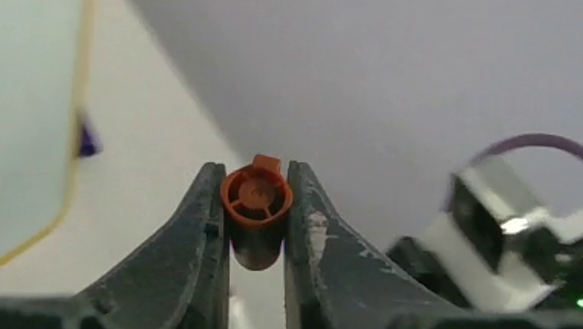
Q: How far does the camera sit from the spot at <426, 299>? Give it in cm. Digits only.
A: 8.2
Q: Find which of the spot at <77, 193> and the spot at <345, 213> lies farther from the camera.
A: spot at <345, 213>
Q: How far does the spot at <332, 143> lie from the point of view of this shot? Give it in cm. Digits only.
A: 84.1
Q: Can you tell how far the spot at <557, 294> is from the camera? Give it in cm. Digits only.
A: 34.5
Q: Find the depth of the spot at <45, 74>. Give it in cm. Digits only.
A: 44.3
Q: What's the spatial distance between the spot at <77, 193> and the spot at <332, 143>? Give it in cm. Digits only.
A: 35.0
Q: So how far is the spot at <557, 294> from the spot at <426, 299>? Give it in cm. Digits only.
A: 29.2
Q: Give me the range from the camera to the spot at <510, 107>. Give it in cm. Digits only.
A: 74.5
